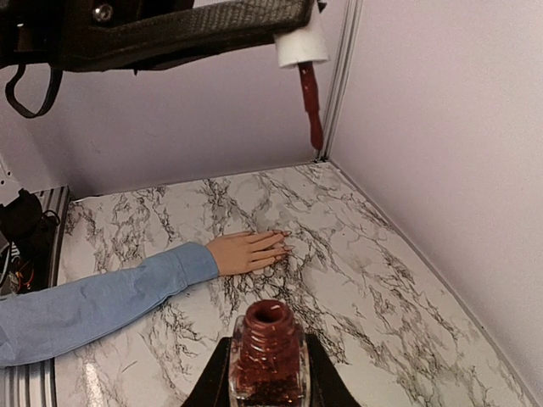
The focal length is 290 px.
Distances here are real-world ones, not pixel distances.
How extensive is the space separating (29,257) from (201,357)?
373 mm

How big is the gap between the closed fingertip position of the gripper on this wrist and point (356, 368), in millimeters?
367

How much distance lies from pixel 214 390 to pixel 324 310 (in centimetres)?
42.5

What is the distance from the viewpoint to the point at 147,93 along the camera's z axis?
23.27 inches

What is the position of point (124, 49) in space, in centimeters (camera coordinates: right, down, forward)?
(-4.3, -4.7, 7.5)

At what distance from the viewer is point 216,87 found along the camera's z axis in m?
0.647

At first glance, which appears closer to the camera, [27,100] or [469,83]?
[469,83]

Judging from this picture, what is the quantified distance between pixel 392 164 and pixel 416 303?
0.328m

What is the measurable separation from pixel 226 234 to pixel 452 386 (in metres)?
0.498

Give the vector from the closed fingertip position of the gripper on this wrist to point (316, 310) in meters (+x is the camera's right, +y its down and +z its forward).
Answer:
(0.083, 0.126, 0.355)

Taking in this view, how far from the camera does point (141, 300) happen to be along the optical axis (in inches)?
15.76

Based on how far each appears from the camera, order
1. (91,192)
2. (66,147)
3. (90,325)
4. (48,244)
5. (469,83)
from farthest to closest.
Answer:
(91,192) > (66,147) > (48,244) > (469,83) > (90,325)

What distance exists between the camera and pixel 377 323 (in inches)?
17.09

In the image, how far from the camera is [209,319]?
0.419 metres

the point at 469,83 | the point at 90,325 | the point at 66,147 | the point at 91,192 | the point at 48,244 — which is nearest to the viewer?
the point at 90,325

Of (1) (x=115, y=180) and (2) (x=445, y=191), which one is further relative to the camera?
(1) (x=115, y=180)

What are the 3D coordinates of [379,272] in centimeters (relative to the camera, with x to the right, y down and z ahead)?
(22.2, 13.7, 52.4)

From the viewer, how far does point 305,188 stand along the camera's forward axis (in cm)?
71.5

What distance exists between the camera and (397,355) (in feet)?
1.271

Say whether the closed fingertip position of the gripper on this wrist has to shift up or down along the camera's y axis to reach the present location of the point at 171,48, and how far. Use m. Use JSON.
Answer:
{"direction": "up", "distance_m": 0.100}

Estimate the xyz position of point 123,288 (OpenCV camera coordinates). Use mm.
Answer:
(-215, 133, 399)

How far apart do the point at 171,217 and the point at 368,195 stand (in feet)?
1.615

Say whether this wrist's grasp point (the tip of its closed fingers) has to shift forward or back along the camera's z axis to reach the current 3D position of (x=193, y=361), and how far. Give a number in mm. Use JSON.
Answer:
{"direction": "forward", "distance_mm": 267}

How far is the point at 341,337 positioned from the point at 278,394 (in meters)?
0.405

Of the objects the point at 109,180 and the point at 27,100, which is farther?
the point at 109,180

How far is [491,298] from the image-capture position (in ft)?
1.392

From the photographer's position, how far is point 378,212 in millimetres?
670
